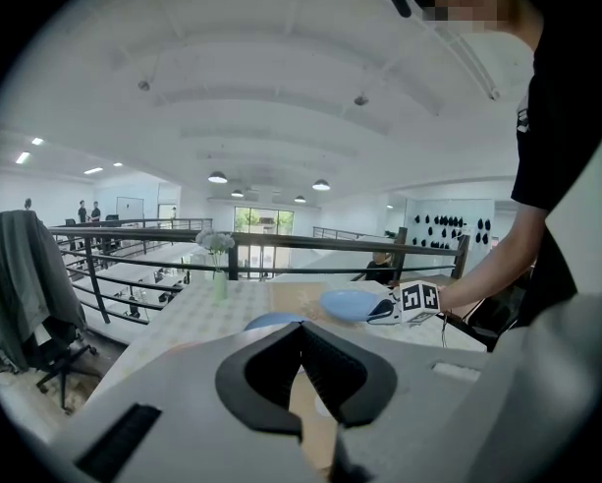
Q1. How far does the camera sit from the point at (342, 165)? A rough figure will do.
A1. around 14 ft

Q2. How far does the camera sit from the point at (355, 160)? A rough figure will do.
A2. around 13 ft

Q3. How far does the camera sit from the point at (378, 196)? A rough figure will do.
A3. around 12 ft

Q4. How far does the camera sit from the point at (368, 231)? A rough figure will do.
A4. around 13 ft

Q5. How far does the camera sit from the point at (408, 125)? A rough figure will do.
A5. around 8 ft

Q6. How far does the camera sit from the point at (336, 264)? A rough figure will do.
A6. around 8 ft

Q7. depth from camera for the point at (303, 214)
A rough figure will do.
A7. around 20 ft

